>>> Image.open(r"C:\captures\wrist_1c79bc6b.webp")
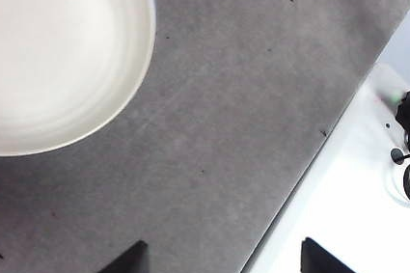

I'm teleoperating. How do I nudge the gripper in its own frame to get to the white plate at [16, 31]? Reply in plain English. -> Looks like 13.0 cm to the left, 4.3 cm up and 17.4 cm forward.
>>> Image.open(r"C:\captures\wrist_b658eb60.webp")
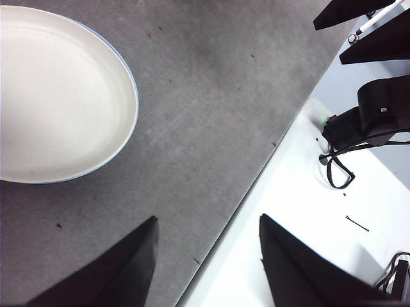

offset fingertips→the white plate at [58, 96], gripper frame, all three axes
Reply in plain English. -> 17.0 cm to the left, 1.7 cm up and 22.4 cm forward to reach the white plate at [58, 96].
